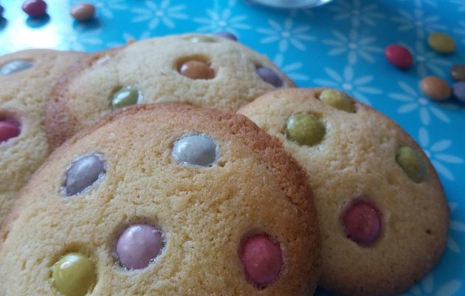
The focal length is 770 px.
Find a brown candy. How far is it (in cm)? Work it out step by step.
Location: (196, 69)
Edges: (179, 66), (214, 73)
Size in the image = sqrt((214 - 179)^2 + (73 - 66)^2) = 36 px
True size: about 1.3 cm
Depth = focal length * true size / size in the image = 770 * 1.3 / 36 = 27.8 cm
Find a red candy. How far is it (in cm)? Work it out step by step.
Location: (261, 260)
Edges: (257, 234), (265, 286)
Size in the image = sqrt((265 - 257)^2 + (286 - 234)^2) = 53 px
True size: about 1.5 cm
Depth = focal length * true size / size in the image = 770 * 1.5 / 53 = 21.8 cm
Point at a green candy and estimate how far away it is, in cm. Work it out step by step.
Location: (305, 129)
Edges: (286, 124), (324, 135)
Size in the image = sqrt((324 - 286)^2 + (135 - 124)^2) = 40 px
True size: about 1.3 cm
Depth = focal length * true size / size in the image = 770 * 1.3 / 40 = 25.0 cm
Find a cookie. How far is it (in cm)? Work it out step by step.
Location: (161, 81)
Edges: (52, 98), (271, 63)
Size in the image = sqrt((271 - 52)^2 + (98 - 63)^2) = 222 px
True size: about 8.2 cm
Depth = focal length * true size / size in the image = 770 * 8.2 / 222 = 28.4 cm
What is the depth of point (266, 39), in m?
0.360
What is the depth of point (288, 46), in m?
0.357
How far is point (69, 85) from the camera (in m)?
0.282
